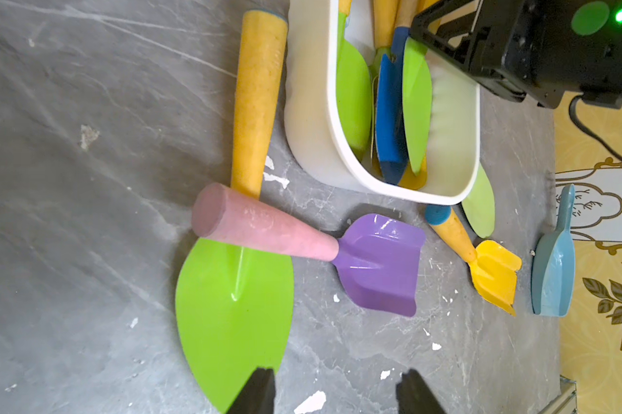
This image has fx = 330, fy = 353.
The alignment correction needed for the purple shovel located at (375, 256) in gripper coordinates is 1.5 inches to the right and 2.9 inches down.
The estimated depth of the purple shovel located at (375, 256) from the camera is 10.7 inches.
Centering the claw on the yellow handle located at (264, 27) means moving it 1.4 inches to the left and 3.4 inches up.
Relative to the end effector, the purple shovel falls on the right.
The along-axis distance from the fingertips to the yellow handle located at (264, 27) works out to 5.3 inches.
